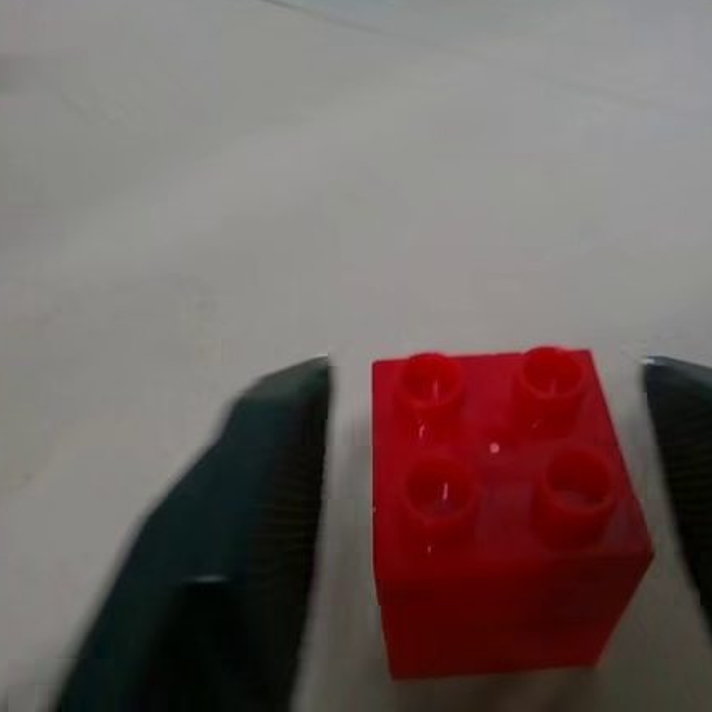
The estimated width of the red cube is 3.2 cm.
